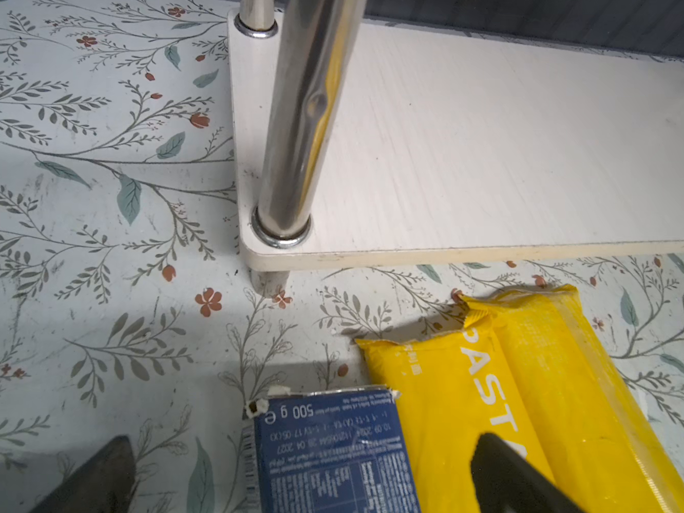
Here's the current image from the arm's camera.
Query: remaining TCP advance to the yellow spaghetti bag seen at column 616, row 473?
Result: approximately 5.0 cm
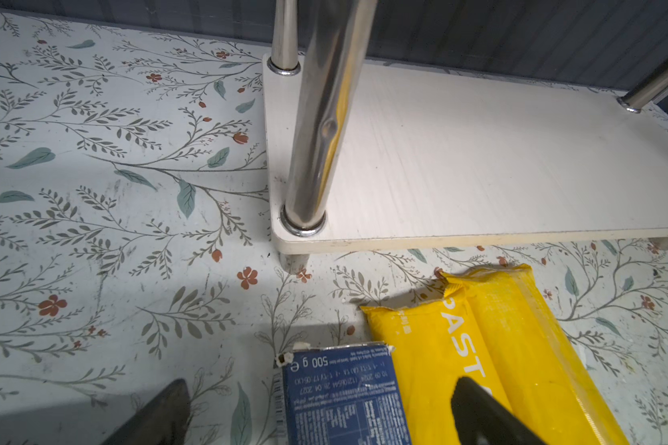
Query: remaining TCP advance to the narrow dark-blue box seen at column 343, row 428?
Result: approximately 2.6 cm
